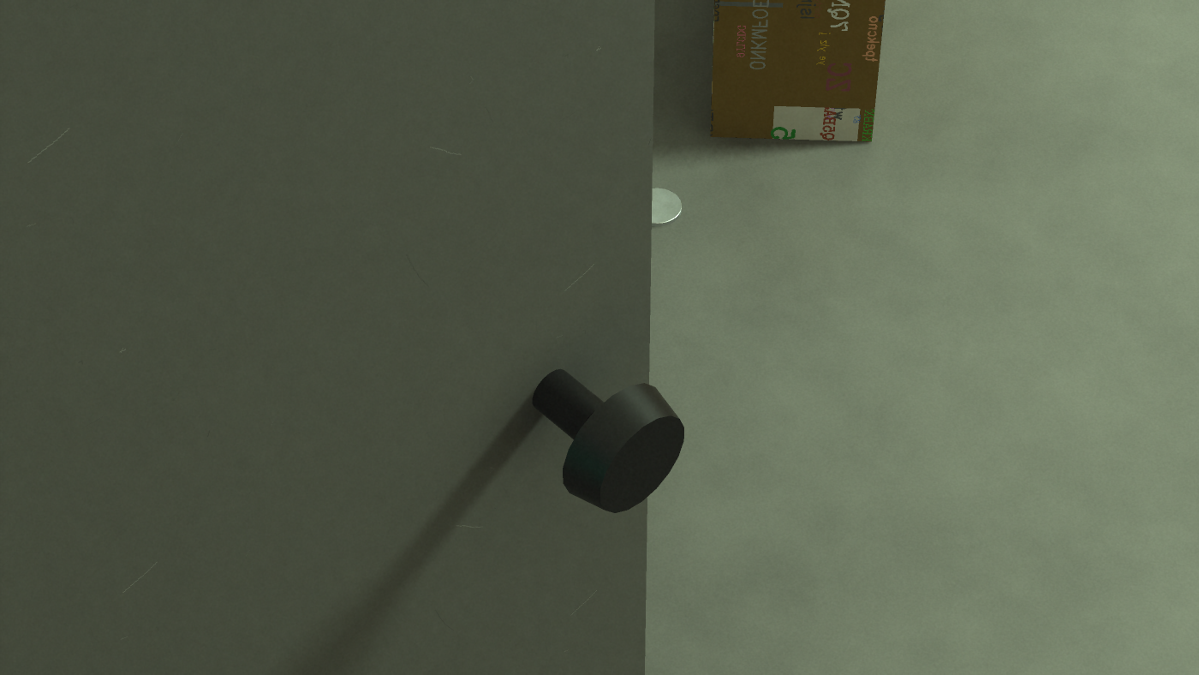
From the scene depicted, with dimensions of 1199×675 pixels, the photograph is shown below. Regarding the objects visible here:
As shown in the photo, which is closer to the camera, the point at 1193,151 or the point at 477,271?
the point at 477,271

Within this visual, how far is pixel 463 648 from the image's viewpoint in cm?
61.0

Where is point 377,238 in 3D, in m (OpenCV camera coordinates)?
(-0.040, -0.018, 0.500)

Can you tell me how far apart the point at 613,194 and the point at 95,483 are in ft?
0.411

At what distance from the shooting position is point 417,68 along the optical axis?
48.0 centimetres

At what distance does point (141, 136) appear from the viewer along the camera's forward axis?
0.439 m

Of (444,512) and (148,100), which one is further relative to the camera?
(444,512)

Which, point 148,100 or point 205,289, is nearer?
point 148,100

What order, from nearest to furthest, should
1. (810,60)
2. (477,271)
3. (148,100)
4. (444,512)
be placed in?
(148,100)
(477,271)
(444,512)
(810,60)

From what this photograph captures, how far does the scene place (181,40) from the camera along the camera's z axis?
433mm

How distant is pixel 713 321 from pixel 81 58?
56.3cm

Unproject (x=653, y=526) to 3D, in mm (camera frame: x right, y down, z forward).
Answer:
(18, 62, 907)

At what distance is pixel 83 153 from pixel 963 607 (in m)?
0.508

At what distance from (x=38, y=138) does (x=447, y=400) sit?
14.4cm

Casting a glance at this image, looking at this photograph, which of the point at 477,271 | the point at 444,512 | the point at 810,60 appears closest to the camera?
the point at 477,271

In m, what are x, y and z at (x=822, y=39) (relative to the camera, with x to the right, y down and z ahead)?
(0.080, -0.107, 0.991)

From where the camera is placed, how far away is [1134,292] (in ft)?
3.205

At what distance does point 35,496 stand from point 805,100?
1.904 feet

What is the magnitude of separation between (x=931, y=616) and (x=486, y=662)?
11.51 inches

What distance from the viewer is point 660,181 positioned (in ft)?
3.330

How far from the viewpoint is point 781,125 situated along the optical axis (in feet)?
3.358

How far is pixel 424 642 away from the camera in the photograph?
59.6 centimetres

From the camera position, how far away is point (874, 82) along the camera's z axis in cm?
100.5
